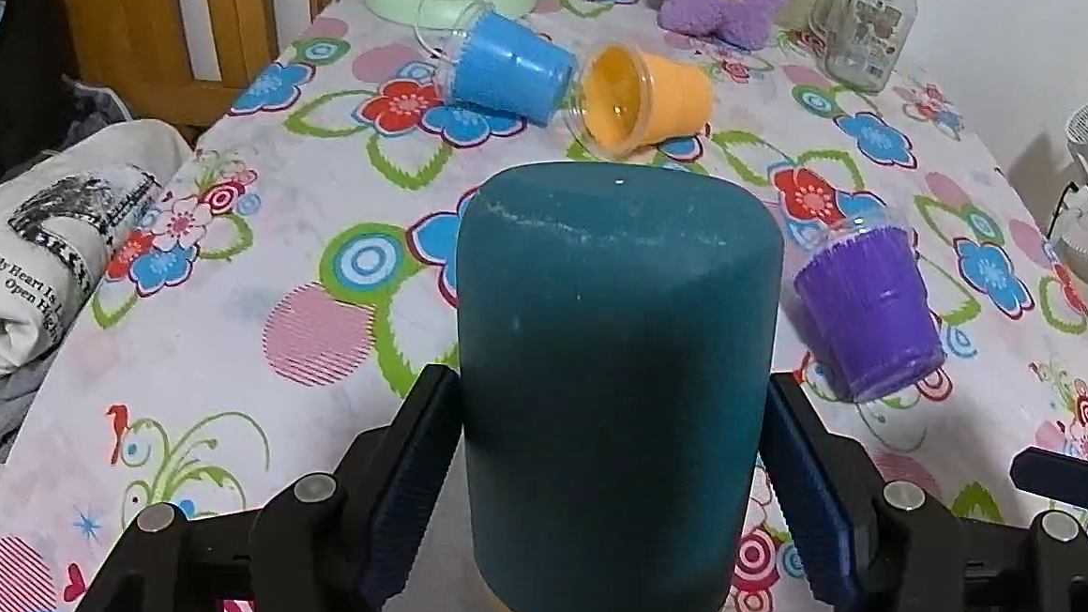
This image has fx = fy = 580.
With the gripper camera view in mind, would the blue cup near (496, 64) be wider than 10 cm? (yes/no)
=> no
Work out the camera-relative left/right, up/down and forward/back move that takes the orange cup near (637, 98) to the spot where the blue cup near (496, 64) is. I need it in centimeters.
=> 9.3 left, then 2.0 up, then 1.8 back
